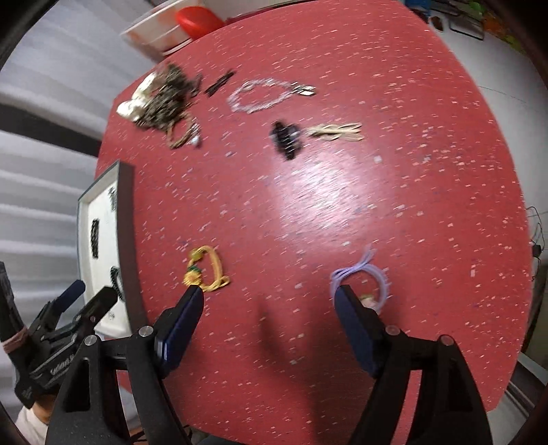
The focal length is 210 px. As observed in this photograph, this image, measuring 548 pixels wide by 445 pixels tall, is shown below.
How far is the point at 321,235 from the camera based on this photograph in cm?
19.5

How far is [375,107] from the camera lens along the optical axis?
7.12 inches

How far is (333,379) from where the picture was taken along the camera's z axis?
0.579 feet

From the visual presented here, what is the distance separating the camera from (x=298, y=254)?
20.1 centimetres

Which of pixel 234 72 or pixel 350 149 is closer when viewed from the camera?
pixel 350 149

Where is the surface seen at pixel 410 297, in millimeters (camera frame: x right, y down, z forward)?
(135, 61, 161)

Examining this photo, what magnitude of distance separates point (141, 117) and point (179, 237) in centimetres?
24.3

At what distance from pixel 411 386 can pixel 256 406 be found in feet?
0.621

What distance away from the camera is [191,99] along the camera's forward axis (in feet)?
0.887

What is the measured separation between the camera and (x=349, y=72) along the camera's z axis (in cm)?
19.2

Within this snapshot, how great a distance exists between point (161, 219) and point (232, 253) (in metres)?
0.124

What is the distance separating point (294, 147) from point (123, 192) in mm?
269

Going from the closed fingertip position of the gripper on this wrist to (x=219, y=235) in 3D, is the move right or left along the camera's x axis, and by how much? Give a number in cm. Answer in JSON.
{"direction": "left", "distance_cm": 5.5}

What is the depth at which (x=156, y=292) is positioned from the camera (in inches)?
10.30

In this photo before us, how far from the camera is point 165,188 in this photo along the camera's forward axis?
0.268 m

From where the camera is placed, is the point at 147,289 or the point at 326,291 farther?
the point at 147,289

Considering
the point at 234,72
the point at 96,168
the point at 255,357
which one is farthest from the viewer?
the point at 96,168

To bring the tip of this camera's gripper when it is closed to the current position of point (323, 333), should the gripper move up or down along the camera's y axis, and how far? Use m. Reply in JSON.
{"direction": "down", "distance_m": 0.062}

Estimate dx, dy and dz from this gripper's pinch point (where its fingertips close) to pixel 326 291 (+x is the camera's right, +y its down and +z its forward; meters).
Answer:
(0.054, 0.018, 0.060)

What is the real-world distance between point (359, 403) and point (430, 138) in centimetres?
30.1

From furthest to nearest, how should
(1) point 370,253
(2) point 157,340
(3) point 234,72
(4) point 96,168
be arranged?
(4) point 96,168
(3) point 234,72
(1) point 370,253
(2) point 157,340

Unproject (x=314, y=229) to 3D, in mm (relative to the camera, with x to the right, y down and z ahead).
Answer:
(44, -4, 197)

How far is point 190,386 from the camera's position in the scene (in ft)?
0.772

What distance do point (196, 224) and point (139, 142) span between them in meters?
0.226

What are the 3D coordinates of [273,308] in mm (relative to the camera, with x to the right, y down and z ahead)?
(5, 76, 205)

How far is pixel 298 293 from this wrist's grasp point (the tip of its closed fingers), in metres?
0.077

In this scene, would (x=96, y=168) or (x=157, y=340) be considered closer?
(x=157, y=340)
